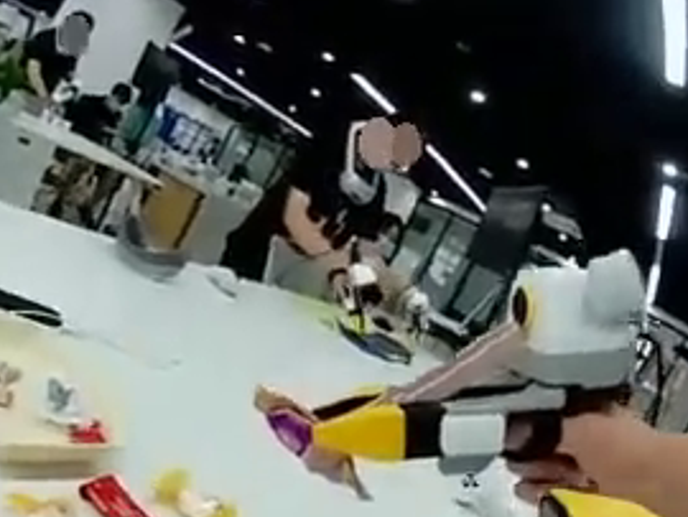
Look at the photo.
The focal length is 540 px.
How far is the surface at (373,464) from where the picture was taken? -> Roughly 74cm.
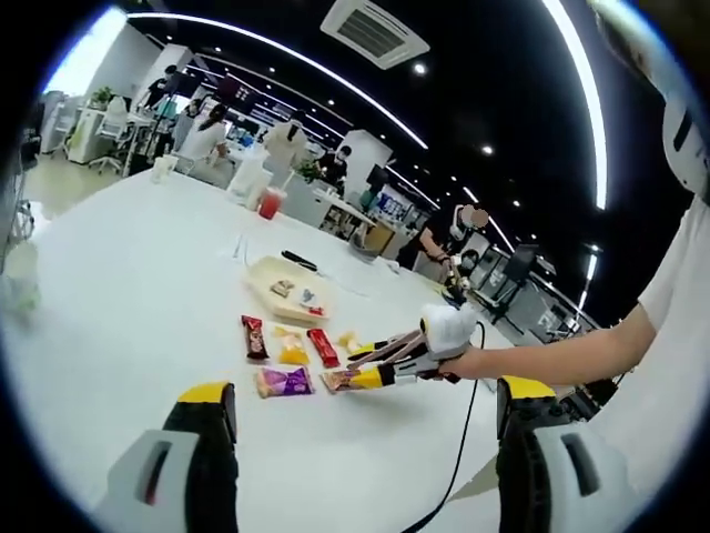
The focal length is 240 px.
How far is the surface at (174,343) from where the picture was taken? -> Roughly 23cm.
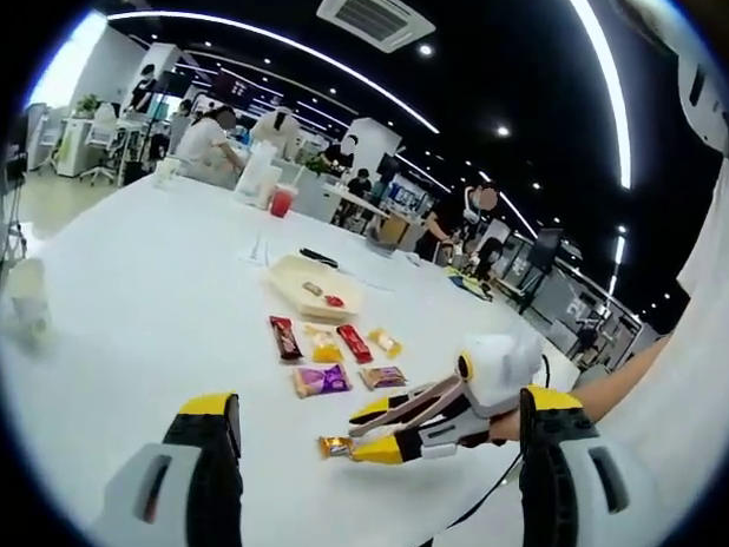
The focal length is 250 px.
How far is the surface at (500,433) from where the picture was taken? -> Roughly 18cm.
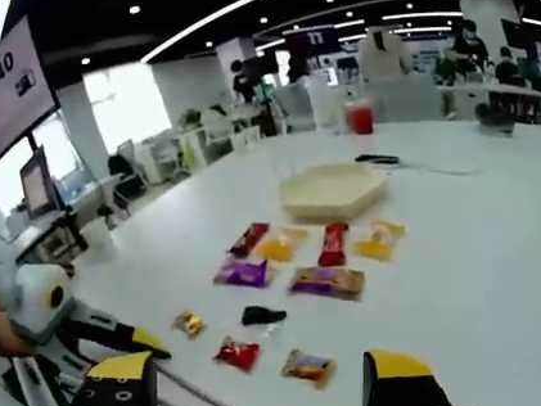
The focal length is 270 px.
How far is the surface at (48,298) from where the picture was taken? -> Roughly 18cm.
